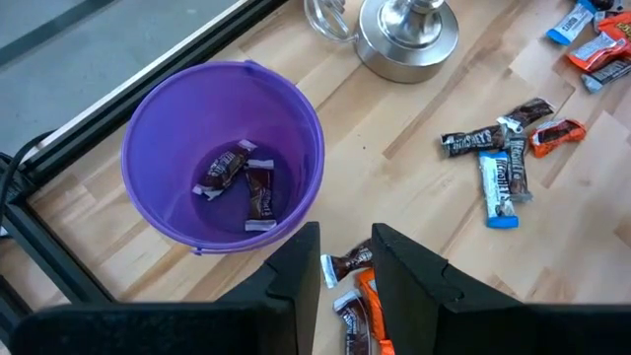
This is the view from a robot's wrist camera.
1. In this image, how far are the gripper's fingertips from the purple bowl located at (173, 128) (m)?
0.224 meters
